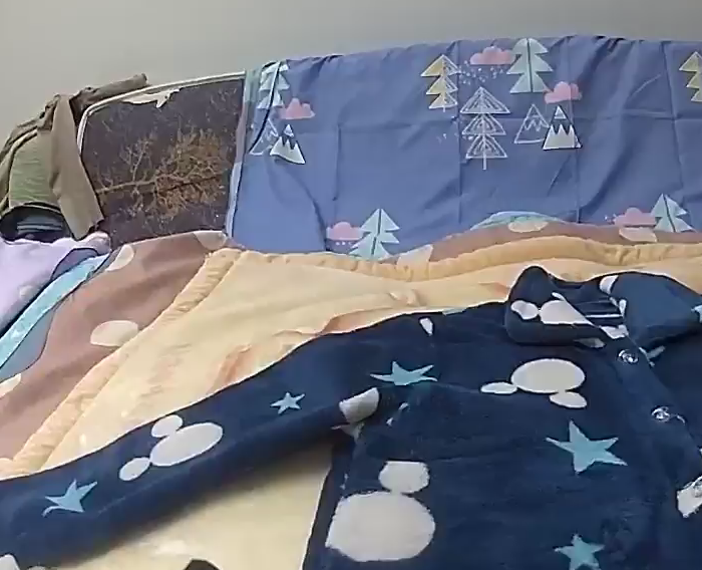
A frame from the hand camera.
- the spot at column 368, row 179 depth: 4.4 ft.
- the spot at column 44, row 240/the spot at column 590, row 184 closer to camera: The spot at column 590, row 184.
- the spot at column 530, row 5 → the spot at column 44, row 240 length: 4.3 ft.
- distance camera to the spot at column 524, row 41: 4.3 ft.
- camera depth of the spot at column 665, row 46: 4.0 ft.
